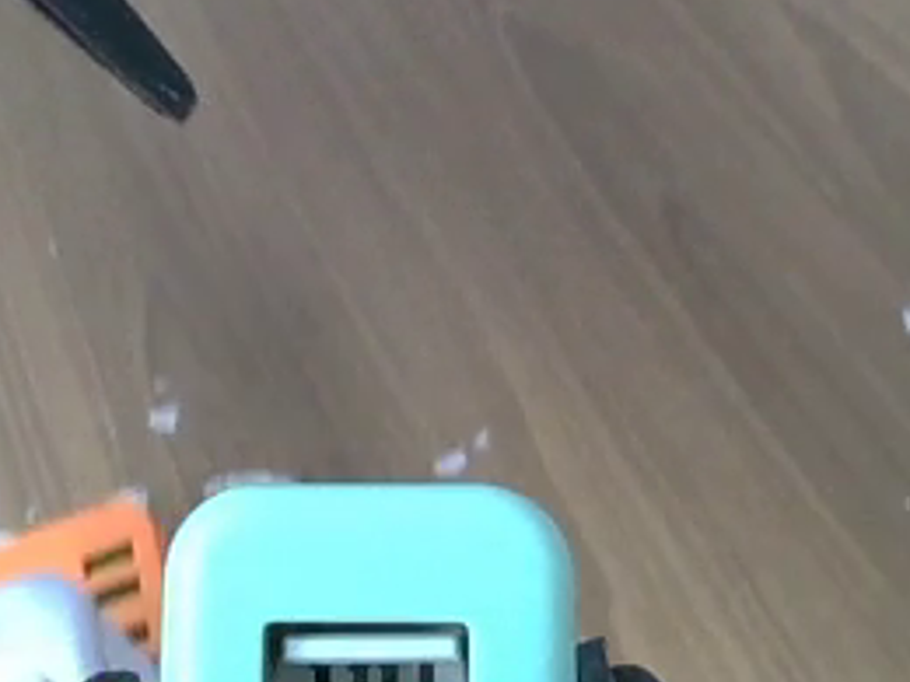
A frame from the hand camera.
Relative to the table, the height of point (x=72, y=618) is 9 cm.
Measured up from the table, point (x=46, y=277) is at 0 cm.
